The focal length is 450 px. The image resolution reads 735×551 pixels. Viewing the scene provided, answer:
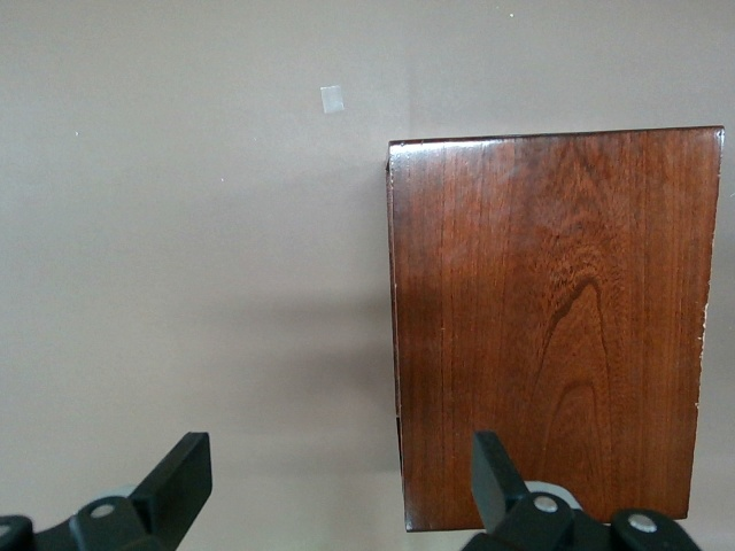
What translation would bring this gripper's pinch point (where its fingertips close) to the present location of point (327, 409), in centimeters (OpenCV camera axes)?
(-4.8, 11.2, 43.9)

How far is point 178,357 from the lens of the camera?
59.1 cm

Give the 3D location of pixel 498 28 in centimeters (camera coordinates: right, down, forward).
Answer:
(15.0, -29.6, 51.7)

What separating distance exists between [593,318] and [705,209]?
0.121 meters

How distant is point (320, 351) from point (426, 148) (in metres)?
0.334

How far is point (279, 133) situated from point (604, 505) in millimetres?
519

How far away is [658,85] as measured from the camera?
528 millimetres

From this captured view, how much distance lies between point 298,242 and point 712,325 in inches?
21.80

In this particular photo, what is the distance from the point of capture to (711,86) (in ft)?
1.732

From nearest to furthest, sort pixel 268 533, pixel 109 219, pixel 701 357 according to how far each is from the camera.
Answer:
pixel 701 357 → pixel 109 219 → pixel 268 533

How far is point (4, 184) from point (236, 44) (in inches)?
13.35

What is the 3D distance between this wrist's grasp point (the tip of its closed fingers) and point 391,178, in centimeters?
23.0

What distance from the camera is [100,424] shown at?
608 millimetres

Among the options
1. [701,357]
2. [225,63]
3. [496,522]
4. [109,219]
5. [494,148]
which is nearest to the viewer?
[496,522]

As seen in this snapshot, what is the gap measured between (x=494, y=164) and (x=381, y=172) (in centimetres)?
22.5

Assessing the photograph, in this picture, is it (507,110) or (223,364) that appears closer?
(507,110)

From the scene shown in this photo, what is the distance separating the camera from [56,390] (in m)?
0.600

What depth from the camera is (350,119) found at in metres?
0.536

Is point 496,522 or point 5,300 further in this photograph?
point 5,300

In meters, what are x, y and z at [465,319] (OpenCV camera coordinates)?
(0.077, 0.032, 0.365)

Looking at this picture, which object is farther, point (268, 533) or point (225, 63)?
point (268, 533)

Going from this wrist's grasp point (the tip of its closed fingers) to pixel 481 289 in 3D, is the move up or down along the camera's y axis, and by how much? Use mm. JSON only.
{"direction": "up", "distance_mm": 55}

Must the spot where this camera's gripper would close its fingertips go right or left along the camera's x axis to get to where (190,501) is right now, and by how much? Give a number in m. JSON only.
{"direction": "left", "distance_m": 0.045}

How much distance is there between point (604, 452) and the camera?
388mm

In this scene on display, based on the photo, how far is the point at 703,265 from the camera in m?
0.356

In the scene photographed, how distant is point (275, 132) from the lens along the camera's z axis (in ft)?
1.767

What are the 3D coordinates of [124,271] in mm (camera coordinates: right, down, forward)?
(-318, -12, 570)
